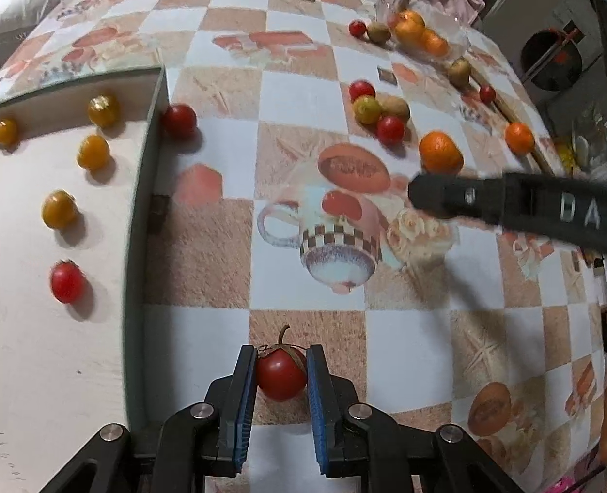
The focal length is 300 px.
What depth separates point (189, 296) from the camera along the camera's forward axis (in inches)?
5.81

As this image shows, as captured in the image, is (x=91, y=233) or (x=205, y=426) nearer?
(x=205, y=426)

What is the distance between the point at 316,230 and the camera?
7.01 inches

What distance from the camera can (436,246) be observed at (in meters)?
0.198

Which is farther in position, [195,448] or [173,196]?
[173,196]

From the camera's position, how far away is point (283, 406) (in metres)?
0.140

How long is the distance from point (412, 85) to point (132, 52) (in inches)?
10.67

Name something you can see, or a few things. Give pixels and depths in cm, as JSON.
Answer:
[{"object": "red tomato", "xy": [280, 375], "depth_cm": 10.8}, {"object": "shallow white tray", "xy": [137, 198], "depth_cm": 12.6}, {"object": "checked tablecloth", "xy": [308, 106], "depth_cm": 21.3}]

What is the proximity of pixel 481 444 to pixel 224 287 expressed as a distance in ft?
0.706

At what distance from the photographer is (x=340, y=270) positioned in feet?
0.568

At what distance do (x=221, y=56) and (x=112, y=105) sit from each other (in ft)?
0.348

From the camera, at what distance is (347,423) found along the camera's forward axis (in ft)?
0.227

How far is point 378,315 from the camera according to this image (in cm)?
17.0

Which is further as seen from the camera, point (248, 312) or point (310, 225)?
point (310, 225)

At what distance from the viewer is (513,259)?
219 mm

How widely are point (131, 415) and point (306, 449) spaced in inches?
3.66

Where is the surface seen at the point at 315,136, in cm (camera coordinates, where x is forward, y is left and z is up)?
(20.3, -0.9, 7.9)

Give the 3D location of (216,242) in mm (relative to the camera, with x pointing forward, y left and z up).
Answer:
(161, 48, 3)
